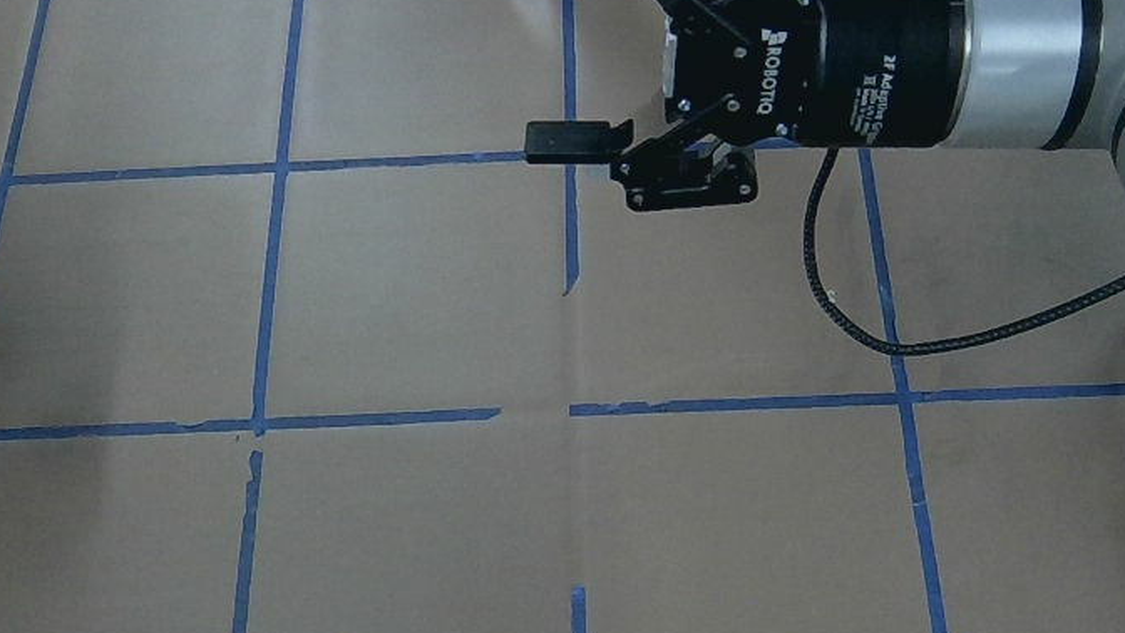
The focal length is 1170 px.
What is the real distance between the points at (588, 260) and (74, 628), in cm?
47.5
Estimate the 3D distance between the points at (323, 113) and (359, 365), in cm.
25.1
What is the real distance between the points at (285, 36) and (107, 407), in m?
0.380
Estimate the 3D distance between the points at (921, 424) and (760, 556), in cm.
16.0
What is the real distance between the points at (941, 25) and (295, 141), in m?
0.674
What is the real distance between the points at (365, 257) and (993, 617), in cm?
54.8
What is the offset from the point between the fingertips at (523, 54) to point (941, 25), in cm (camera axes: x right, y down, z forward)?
15.9, 0.3, -4.4
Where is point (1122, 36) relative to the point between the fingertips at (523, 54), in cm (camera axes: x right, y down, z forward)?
22.5, 0.9, -4.9
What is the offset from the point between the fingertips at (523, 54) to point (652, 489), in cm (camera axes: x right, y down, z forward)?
8.6, 20.0, 37.2
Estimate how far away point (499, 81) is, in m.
1.021
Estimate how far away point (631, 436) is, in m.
0.871
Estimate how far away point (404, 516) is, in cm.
86.0
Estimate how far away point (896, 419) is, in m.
0.866
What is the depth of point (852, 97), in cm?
45.2
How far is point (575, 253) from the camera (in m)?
0.943
